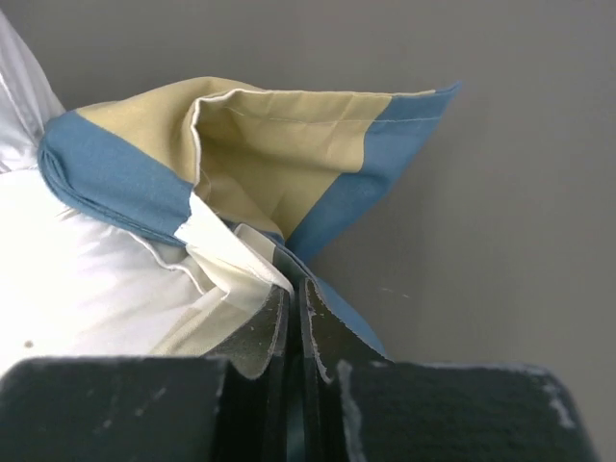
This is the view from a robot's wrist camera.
Q1. So how far away from us is the pillow at (67, 269) in this picture? Tell me briefly.
A1. 16.7 cm, roughly.

Q2. distance from camera to the spot at pixel (204, 111)? Tell me briefly.
A2. Somewhere near 16.8 cm.

Q3. What's the z-distance of the spot at pixel (125, 204) from the camera? Tell me briefly.
A3. Its depth is about 15.3 cm.

Q4. How far into the scene is the spot at pixel (583, 198), counting from the camera? Tell me briefly.
A4. Depth: 35.8 cm.

Q5. Identify whichever of the spot at pixel (519, 67) and the spot at pixel (358, 359) lies farther from the camera. Tell me briefly.
A5. I think the spot at pixel (519, 67).

Q6. Estimate the true distance between the spot at pixel (519, 67) and the pillow at (67, 269). Tell me briefly.
A6. About 42.4 cm.

Q7. Estimate the camera's range to the spot at pixel (421, 51). Tell me briefly.
A7. Maybe 37.8 cm.

Q8. how far the spot at pixel (583, 198) from the spot at pixel (388, 298)
Tell me briefly.
A8. Around 21.4 cm, point to point.

